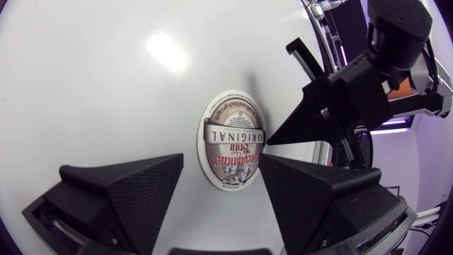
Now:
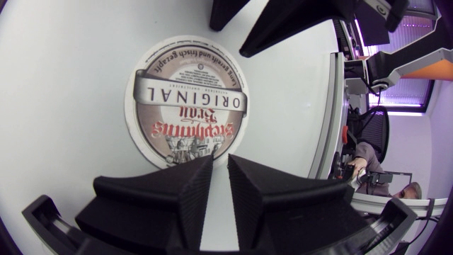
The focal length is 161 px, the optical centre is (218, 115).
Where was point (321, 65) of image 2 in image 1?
hidden
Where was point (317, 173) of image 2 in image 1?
hidden
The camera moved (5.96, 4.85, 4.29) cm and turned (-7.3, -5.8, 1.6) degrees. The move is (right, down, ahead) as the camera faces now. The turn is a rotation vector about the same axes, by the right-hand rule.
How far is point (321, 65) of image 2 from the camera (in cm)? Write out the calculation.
In image 1: hidden, so can't triangulate
Estimated depth: about 28.2 cm
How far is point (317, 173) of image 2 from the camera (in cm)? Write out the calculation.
In image 1: hidden, so can't triangulate
Estimated depth: about 23.6 cm
